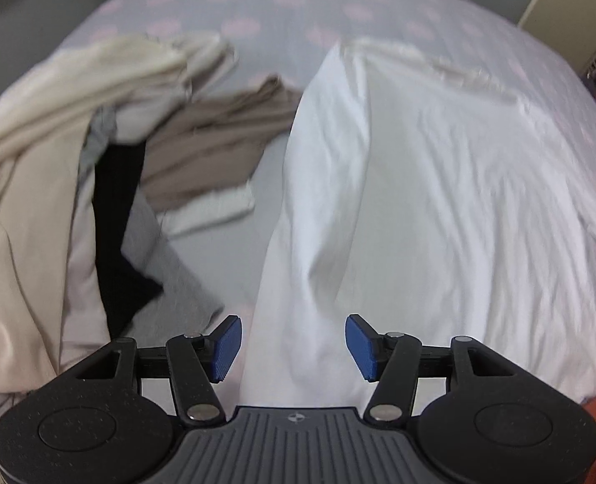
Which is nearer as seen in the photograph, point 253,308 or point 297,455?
point 297,455

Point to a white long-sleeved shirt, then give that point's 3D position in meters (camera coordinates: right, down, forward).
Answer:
(418, 187), at (0.137, -0.063, 0.328)

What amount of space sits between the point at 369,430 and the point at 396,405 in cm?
1.1

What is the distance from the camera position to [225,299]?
0.271 meters

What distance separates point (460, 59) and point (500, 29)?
0.497m

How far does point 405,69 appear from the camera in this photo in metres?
0.413

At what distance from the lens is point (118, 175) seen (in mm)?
253

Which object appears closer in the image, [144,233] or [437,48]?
[144,233]

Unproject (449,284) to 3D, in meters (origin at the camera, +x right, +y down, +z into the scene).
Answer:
(0.159, 0.044, 0.295)

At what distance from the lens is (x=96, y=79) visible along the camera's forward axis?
228mm

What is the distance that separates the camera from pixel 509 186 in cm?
35.7

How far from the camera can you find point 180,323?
25.4 cm

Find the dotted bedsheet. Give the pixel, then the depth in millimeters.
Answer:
[251,7], 464 millimeters

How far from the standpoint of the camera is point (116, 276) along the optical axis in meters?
0.238

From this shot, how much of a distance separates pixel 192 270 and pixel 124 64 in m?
0.247

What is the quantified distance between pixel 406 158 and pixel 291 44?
26.6 centimetres

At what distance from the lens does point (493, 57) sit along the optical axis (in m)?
0.535

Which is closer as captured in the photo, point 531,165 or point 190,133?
point 190,133

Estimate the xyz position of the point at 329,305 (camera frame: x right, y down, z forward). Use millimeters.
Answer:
(26, 53, 252)
